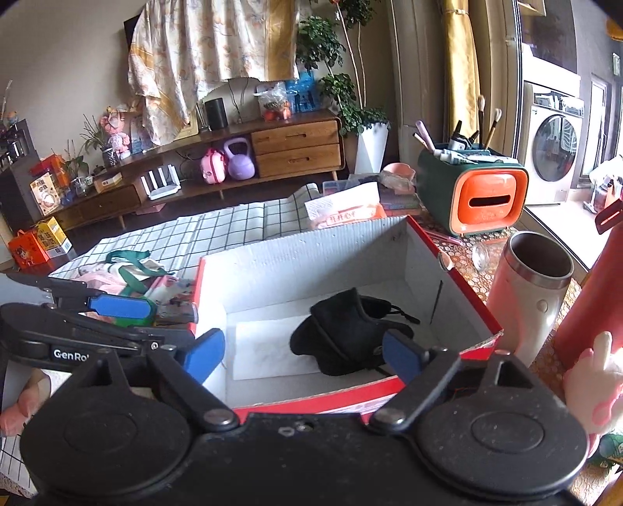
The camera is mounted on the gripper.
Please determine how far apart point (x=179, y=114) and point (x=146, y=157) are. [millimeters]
355 millimeters
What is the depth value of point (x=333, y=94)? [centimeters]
155.7 centimeters
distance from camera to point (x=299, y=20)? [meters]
1.273 meters
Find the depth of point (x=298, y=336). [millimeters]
289 millimeters
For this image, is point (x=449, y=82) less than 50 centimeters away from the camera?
No
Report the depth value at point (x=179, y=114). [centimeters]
157.2 centimeters
